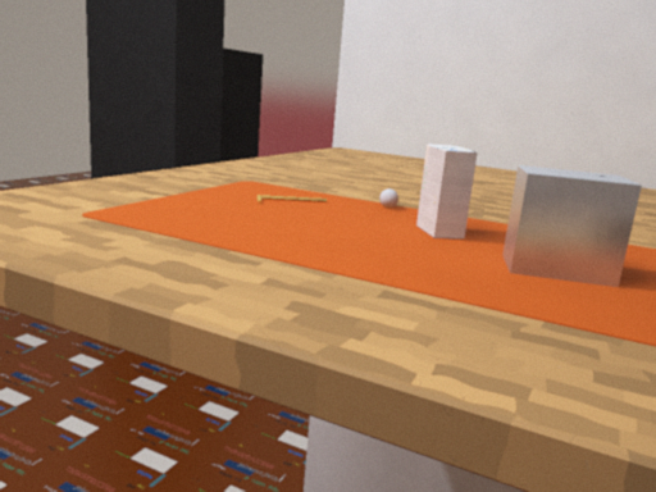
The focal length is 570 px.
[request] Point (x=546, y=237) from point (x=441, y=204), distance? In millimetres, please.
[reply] approximately 102 mm
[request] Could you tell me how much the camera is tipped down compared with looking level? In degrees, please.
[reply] approximately 16°
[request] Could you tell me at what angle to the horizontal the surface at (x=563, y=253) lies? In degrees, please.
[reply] approximately 90°
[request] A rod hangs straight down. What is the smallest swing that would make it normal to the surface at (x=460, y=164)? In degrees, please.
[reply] approximately 90°
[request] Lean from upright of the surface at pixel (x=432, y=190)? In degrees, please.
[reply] approximately 0°
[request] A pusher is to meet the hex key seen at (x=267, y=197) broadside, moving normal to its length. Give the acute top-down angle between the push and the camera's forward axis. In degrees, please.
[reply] approximately 9°
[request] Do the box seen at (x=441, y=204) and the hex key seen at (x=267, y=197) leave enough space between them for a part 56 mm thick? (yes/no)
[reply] yes
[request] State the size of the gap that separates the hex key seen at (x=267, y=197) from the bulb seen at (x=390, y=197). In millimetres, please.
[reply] approximately 53 mm
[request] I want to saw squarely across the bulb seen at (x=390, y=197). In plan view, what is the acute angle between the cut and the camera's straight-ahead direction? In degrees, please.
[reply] approximately 80°
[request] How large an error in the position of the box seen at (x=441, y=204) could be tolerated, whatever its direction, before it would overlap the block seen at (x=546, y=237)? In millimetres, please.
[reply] approximately 46 mm
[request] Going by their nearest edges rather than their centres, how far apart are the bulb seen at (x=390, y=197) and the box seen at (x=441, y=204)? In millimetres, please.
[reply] approximately 65 mm
